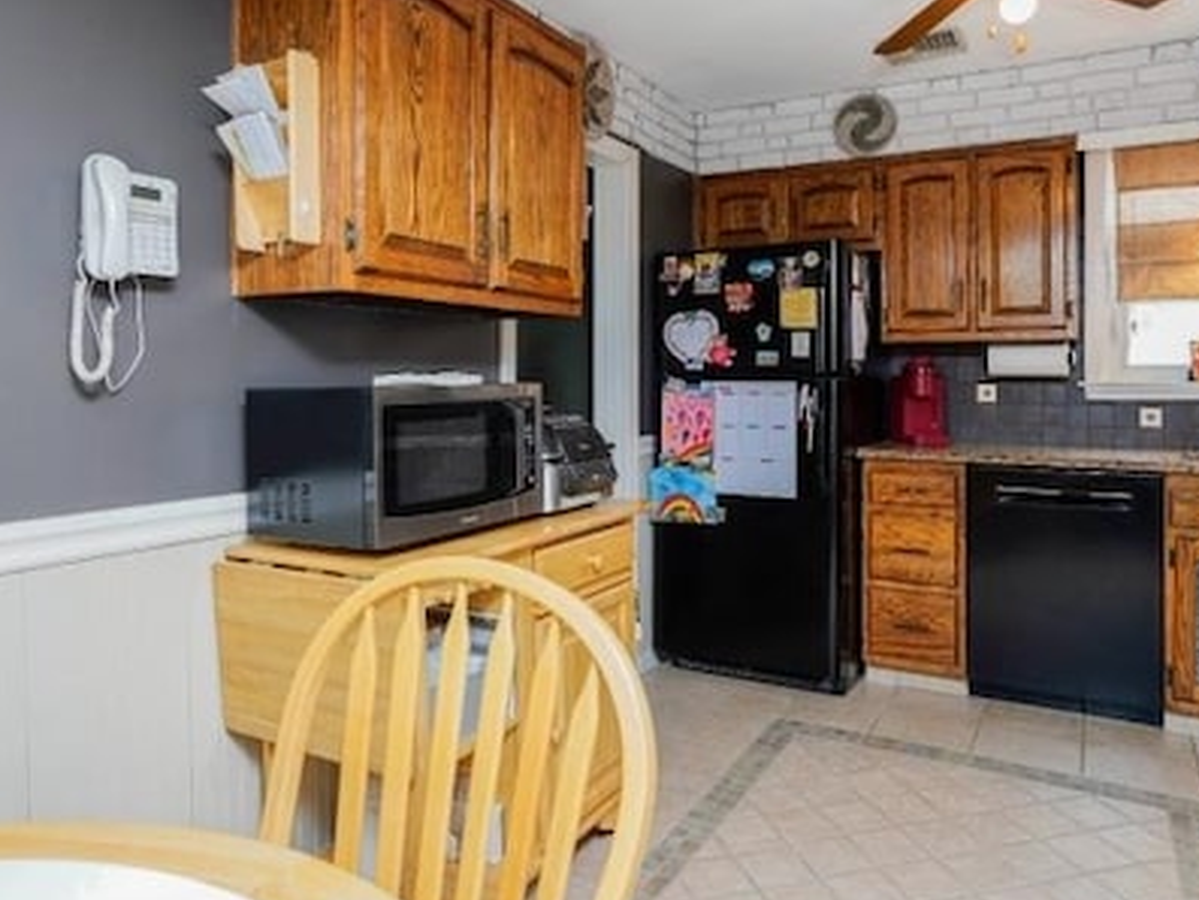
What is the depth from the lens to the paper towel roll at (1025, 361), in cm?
342.6
